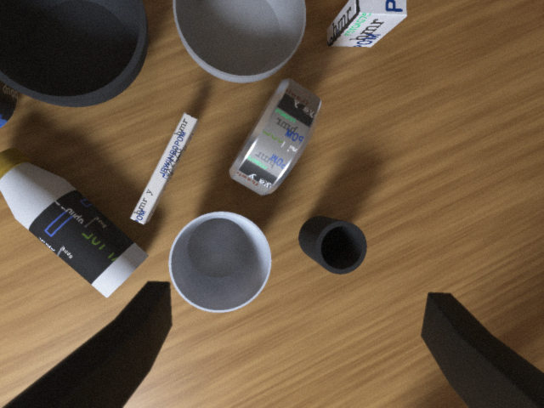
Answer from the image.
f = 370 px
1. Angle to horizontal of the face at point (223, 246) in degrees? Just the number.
0
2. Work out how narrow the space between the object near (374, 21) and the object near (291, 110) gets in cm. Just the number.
6.1
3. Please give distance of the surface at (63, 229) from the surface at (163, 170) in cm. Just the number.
8.0
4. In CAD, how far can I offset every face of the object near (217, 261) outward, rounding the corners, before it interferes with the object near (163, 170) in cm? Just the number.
3.0
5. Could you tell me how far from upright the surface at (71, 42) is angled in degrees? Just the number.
90
